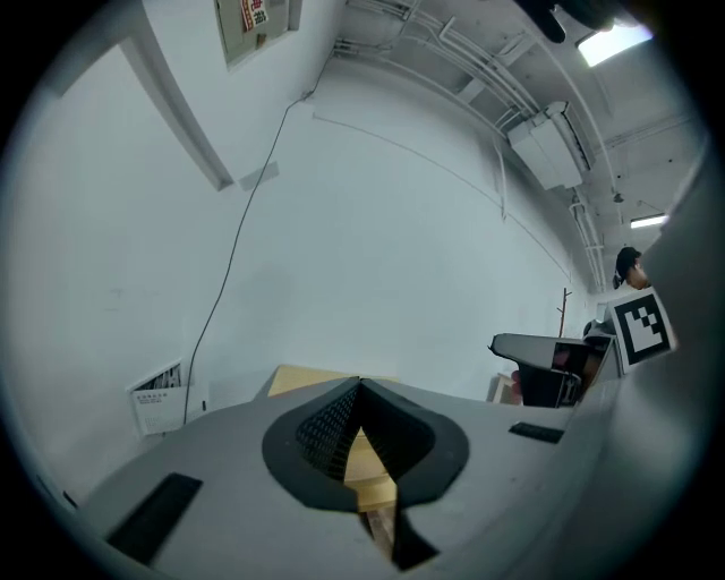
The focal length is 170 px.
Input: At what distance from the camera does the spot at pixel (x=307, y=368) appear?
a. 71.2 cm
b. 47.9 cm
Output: a
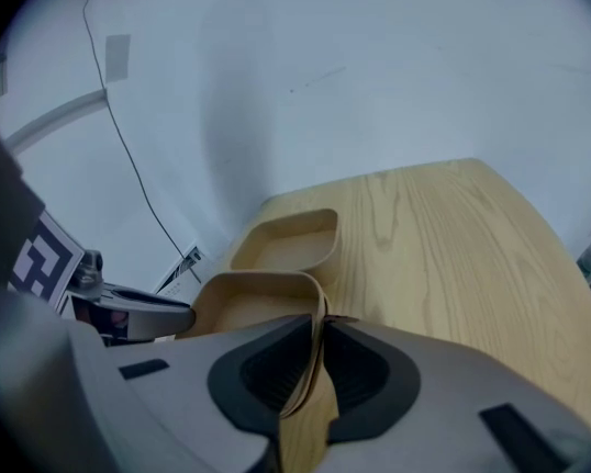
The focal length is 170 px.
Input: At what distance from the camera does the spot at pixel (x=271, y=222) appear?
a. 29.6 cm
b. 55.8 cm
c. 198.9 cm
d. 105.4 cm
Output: a
